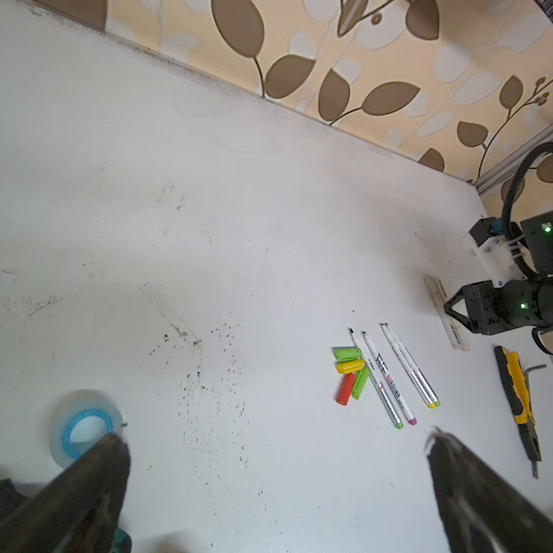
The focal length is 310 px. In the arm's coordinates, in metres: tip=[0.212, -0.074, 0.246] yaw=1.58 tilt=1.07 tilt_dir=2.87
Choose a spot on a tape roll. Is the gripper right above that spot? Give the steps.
Tape roll: pixel (89, 419)
Where the gripper would land: (157, 467)
Error right in the picture ~ -0.063 m
Error up in the picture ~ 0.034 m
Picture right, in the arm's axes = (cos(yaw), sin(yaw)) = (cos(1.58), sin(1.58)) = (-0.009, 1.000)
Picture up, in the arm's axes = (-sin(yaw), cos(yaw)) = (-1.000, -0.009)
Move = error right * picture right + error up * picture up = -0.063 * (-0.009, 1.000) + 0.034 * (-1.000, -0.009) = (-0.033, -0.063) m
Goal = tip + move = (0.212, -0.074) + (-0.033, -0.063) = (0.179, -0.137) m
Distance to move = sqrt((-0.033)**2 + (-0.063)**2) = 0.071 m
Lined up (within 0.02 m)? 0.071 >= 0.02, so no
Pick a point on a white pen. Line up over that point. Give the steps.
White pen: pixel (371, 346)
Where the gripper would land: (157, 467)
Error right in the picture ~ 0.267 m
Error up in the picture ~ 0.140 m
Picture right, in the arm's axes = (cos(yaw), sin(yaw)) = (cos(1.58), sin(1.58)) = (-0.009, 1.000)
Picture up, in the arm's axes = (-sin(yaw), cos(yaw)) = (-1.000, -0.009)
Move = error right * picture right + error up * picture up = 0.267 * (-0.009, 1.000) + 0.140 * (-1.000, -0.009) = (-0.142, 0.266) m
Goal = tip + move = (0.212, -0.074) + (-0.142, 0.266) = (0.070, 0.192) m
Distance to move = sqrt((-0.142)**2 + 0.266**2) = 0.302 m
Lined up before the move (within 0.02 m)? 0.302 >= 0.02, so no
